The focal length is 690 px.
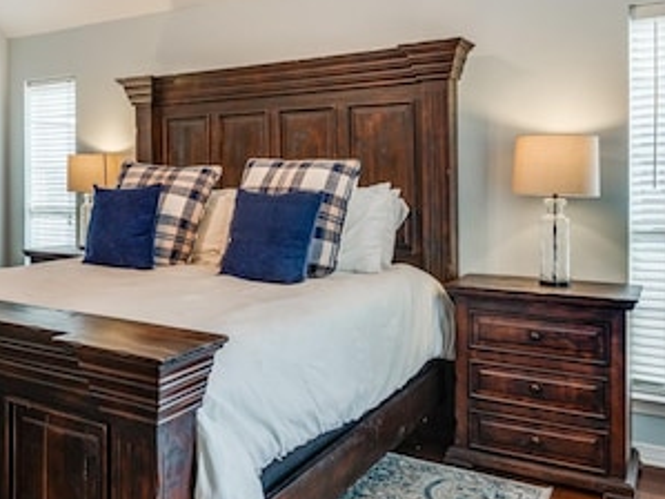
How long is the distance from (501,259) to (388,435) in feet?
3.85

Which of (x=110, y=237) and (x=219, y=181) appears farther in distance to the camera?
(x=219, y=181)

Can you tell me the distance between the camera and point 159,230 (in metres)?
3.40

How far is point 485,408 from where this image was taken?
316 centimetres

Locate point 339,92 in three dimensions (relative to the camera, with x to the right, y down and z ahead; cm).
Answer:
(3, -86, 374)

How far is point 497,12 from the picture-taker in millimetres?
3450

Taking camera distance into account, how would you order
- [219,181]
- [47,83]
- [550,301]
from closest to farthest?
[550,301] → [219,181] → [47,83]

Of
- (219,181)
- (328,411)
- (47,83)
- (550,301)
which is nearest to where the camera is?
(328,411)

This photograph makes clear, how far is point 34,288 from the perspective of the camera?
2613mm

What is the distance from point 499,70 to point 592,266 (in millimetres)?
1031

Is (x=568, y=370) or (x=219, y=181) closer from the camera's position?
(x=568, y=370)

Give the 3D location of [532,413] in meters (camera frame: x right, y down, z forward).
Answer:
(0.82, 0.67, 3.08)

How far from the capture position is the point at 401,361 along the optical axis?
2888mm

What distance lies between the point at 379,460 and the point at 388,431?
0.14 metres

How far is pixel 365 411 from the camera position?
8.50 ft

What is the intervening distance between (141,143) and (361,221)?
5.81 ft

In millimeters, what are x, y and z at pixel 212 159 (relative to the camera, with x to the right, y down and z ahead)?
(-737, -553, 4114)

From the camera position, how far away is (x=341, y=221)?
3.24 metres

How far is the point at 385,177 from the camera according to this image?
3.68 m

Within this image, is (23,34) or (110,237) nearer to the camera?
(110,237)

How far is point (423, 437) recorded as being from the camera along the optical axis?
11.3ft

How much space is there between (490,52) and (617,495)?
6.65 feet

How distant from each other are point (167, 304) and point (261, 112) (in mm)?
1893
